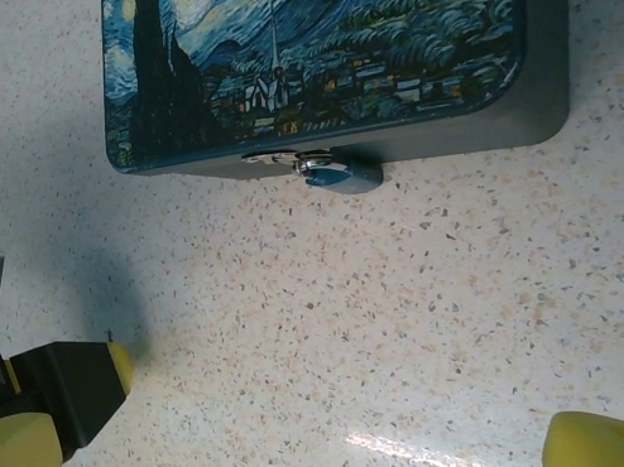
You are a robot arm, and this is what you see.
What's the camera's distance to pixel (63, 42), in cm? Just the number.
38.2
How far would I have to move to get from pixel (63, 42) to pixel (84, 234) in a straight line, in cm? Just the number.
15.2
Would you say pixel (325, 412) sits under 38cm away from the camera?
Yes.
